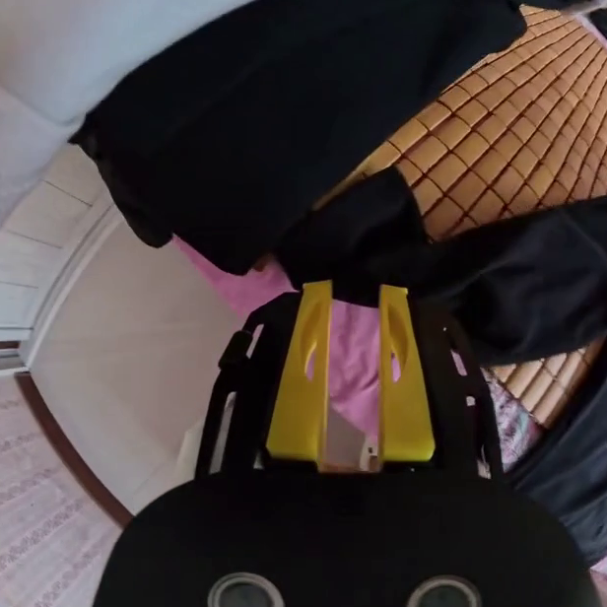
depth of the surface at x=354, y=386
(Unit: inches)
8.5
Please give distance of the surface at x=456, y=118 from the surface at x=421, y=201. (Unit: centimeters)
11.6
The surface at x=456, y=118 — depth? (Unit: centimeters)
21.3
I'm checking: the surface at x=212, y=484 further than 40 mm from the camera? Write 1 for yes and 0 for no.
1
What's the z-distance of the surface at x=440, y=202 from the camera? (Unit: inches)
8.2
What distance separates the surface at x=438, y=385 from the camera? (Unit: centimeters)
7.2
